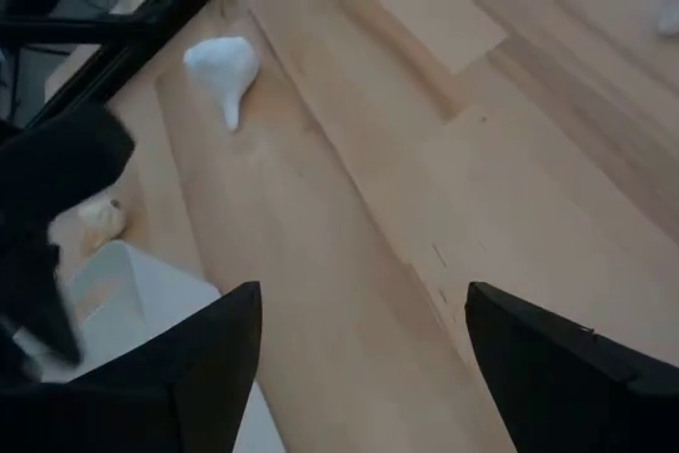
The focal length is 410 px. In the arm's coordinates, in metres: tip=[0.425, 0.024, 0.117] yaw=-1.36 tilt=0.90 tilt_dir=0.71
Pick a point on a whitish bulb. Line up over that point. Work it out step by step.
Whitish bulb: at (221, 62)
Where the gripper would land: (478, 347)
Error right in the picture ≈ -0.163 m
Error up in the picture ≈ 0.230 m
Picture right, in the arm's axes = (cos(yaw), sin(yaw)) = (cos(-1.36), sin(-1.36)) = (0.209, -0.978)
Picture up, in the arm's axes = (-sin(yaw), cos(yaw)) = (0.978, 0.209)
Move = error right × picture right + error up × picture up = -0.163 × (0.209, -0.978) + 0.230 × (0.978, 0.209) = (0.191, 0.207) m
Target = tip + move = (0.425, 0.024) + (0.191, 0.207) = (0.616, 0.231) m
Length of the move = √(0.191² + 0.207²) = 0.282 m
Lined up before the move (within 0.02 m)? 0.282 ≥ 0.02, so no
